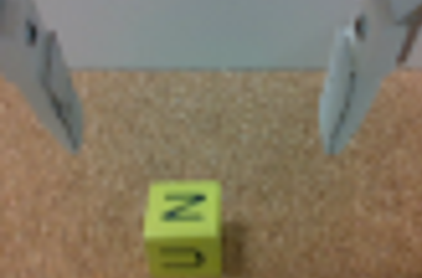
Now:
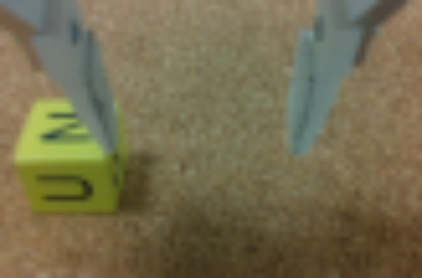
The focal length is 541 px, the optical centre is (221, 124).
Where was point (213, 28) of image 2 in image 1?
[280, 104]
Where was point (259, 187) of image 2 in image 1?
[341, 253]
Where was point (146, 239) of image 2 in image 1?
out of view
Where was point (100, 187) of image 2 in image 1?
[210, 257]
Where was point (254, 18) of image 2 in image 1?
[315, 93]
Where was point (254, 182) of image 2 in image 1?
[335, 248]
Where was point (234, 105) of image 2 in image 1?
[308, 176]
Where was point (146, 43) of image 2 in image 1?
[223, 120]
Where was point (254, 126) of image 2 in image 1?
[328, 195]
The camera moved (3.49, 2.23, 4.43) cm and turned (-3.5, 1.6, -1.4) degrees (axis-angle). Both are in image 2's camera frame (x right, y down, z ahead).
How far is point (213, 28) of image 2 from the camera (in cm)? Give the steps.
Match in image 1: (280, 104)
Lens distortion: small
Corrected for the turn = (280, 104) rotated by (3.5, -1.6, 1.4) degrees = (266, 72)
Parallax in x = 266 - 213 = 53 px
Pixels from centre = 266 - 221 = 45 px
Depth = (focal length · move right - pixels from centre · move ahead) / parallax = (541 · 3.49 - 45 · 4.43) / 53 = (1888.09 - 199.35) / 53 = 1688.74 / 53 = 31.9 cm
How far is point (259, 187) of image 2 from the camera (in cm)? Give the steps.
Match in image 1: (341, 253)
Lens distortion: small
Corrected for the turn = (341, 253) rotated by (3.5, -1.6, 1.4) degrees = (321, 221)
Parallax in x = 321 - 259 = 62 px
Pixels from centre = 321 - 221 = 100 px
Depth = (focal length · move right - pixels from centre · move ahead) / parallax = (541 · 3.49 - 100 · 4.43) / 62 = (1888.09 - 443) / 62 = 1445.09 / 62 = 23.3 cm
